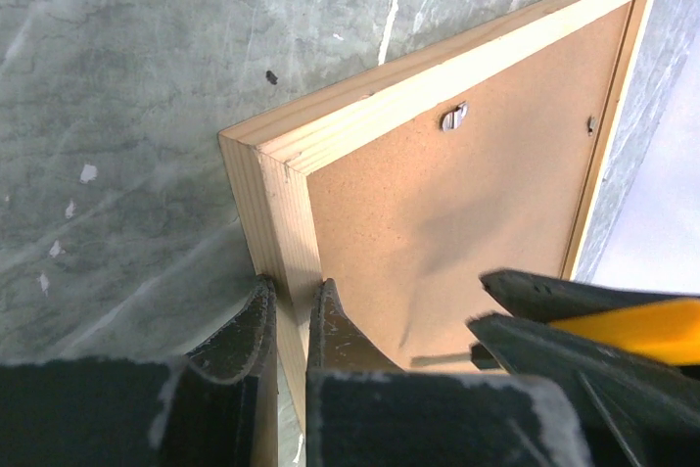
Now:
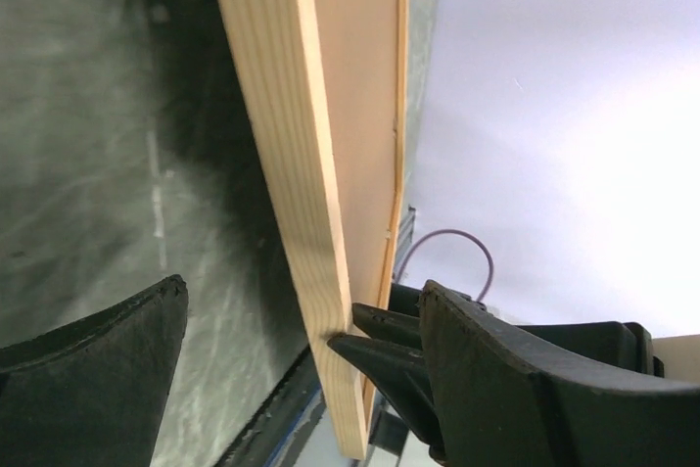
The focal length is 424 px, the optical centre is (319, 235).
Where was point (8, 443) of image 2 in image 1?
on the gripper
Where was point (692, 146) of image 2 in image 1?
out of view
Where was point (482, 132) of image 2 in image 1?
hidden
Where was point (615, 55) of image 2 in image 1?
out of view
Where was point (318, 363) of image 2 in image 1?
out of view
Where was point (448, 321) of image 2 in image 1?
on the gripper
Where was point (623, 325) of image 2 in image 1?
out of view
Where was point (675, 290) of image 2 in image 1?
out of view
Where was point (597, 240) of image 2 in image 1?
out of view
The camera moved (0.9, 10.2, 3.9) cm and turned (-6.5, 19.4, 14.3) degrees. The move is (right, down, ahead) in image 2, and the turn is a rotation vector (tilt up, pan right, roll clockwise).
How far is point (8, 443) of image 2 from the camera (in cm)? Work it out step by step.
In image 1: it moves with the camera, so can't triangulate
Estimated depth ≈ 6.4 cm
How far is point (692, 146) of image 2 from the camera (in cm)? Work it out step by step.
In image 1: out of view, so can't triangulate
Estimated depth ≈ 60.5 cm
